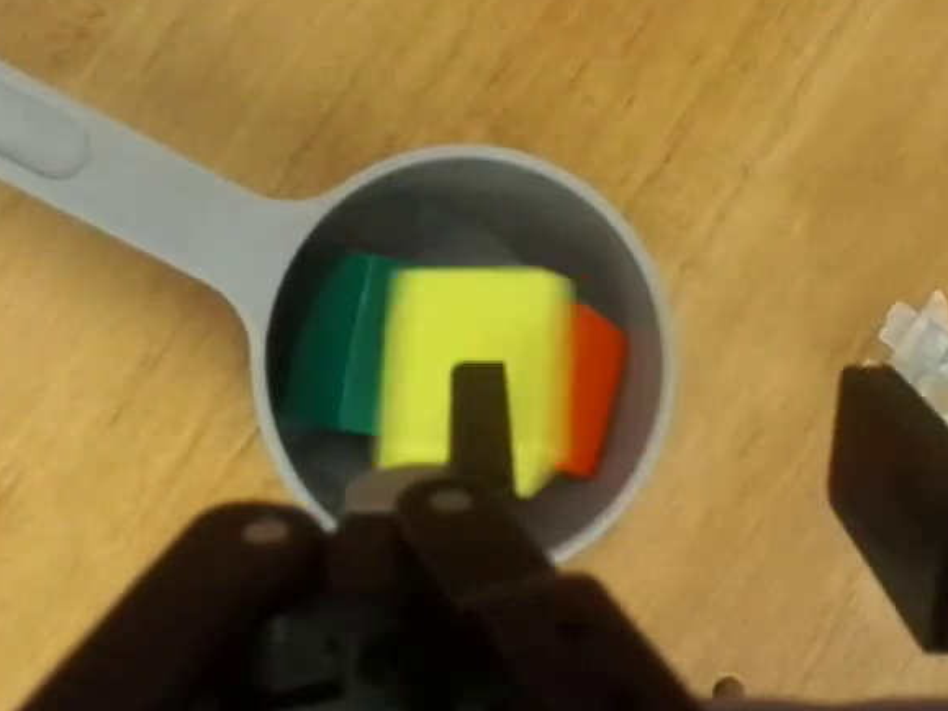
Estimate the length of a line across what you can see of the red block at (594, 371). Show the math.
True size ≈ 3.5 cm
Opposite edges: (584, 478), (600, 313)
Size in the image = √((600 - 584)² + (478 - 313)²) = 166 px
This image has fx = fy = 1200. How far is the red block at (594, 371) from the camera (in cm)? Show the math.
Depth = focal length × true size / size in the image = 1200 × 3.5 / 166 = 25.3 cm
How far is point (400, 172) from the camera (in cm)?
23.6
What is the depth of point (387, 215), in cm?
27.0
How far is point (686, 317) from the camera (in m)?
0.312
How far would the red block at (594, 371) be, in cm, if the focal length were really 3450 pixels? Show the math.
Depth = focal length × true size / size in the image = 3450 × 3.5 / 166 = 72.7 cm
